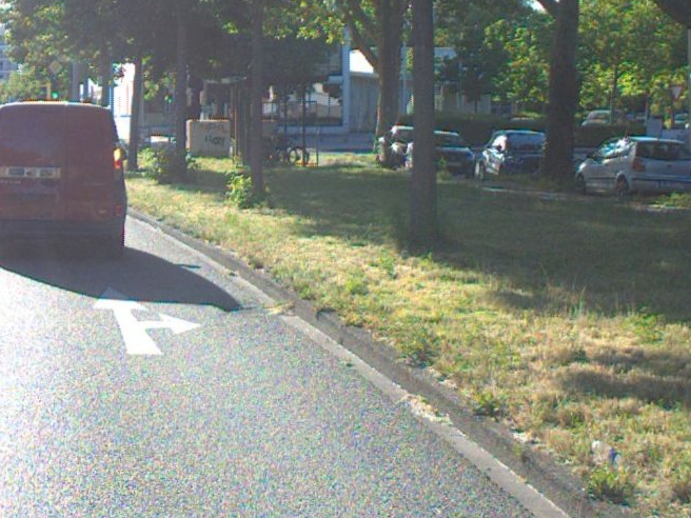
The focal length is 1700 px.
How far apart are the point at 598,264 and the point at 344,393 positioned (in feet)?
24.5

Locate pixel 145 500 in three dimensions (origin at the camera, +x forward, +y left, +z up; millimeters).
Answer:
(7426, 866, -1000)

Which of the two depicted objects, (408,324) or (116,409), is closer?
(116,409)

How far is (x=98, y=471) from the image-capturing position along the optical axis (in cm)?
805

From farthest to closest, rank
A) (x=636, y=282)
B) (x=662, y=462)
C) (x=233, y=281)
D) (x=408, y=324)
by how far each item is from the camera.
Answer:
1. (x=233, y=281)
2. (x=636, y=282)
3. (x=408, y=324)
4. (x=662, y=462)

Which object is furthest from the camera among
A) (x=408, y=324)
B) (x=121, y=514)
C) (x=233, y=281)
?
(x=233, y=281)

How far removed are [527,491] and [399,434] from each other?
1.46 metres

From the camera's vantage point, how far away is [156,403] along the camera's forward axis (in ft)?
33.1

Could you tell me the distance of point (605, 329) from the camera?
12.7 meters

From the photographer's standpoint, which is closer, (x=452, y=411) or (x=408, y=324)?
(x=452, y=411)

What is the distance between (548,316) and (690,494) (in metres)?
6.25

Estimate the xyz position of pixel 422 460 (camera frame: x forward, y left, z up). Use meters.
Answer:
(8.74, -0.38, -0.96)

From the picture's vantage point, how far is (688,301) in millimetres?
14446

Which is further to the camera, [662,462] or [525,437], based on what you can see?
[525,437]

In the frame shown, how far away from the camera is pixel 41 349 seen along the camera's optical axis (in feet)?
40.4

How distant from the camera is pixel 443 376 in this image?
1059 centimetres

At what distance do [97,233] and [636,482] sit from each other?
40.4 ft

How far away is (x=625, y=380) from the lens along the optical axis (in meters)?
10.2

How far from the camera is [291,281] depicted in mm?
16322

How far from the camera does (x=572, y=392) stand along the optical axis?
963 centimetres

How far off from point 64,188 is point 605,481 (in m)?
12.3

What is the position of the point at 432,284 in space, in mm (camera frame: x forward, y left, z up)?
(15963, -783, -221)

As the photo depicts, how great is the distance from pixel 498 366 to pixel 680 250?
8807 millimetres
